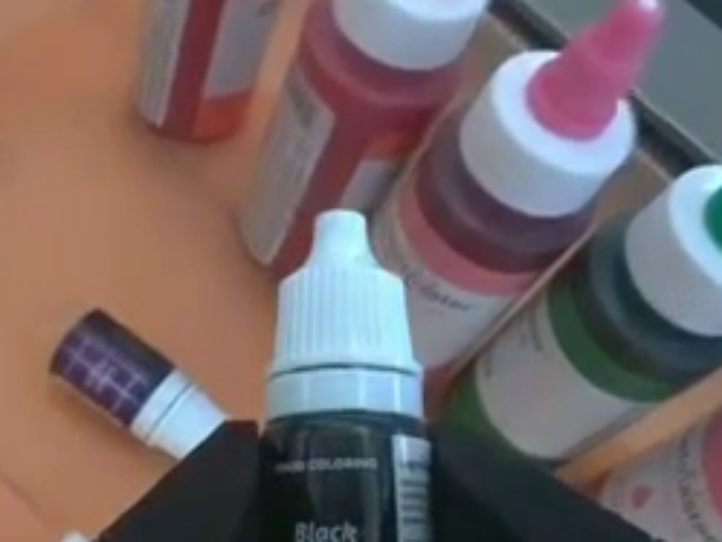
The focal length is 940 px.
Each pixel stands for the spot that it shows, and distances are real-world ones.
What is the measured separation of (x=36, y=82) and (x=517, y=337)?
0.148 metres

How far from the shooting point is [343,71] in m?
0.188

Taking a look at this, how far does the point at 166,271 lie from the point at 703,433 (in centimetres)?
12.9

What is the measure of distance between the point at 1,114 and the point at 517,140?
14.8cm

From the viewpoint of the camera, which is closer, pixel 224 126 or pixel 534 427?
pixel 534 427

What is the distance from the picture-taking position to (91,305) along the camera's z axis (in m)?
0.227

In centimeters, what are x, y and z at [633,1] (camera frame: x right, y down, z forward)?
(4.2, -4.2, 15.3)

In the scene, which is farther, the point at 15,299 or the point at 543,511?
the point at 15,299

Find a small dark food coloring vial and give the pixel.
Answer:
(343,465)

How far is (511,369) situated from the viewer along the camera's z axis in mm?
209

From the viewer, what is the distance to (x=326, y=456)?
0.096m

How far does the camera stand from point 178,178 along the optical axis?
0.830 ft

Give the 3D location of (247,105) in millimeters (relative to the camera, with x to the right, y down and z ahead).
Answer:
(-31, -45, 255)

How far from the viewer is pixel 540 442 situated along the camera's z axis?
216 mm

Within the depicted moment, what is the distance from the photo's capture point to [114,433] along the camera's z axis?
0.214m

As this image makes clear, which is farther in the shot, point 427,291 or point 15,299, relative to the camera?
point 15,299

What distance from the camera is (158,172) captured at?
252 mm

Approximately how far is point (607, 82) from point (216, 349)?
0.381ft
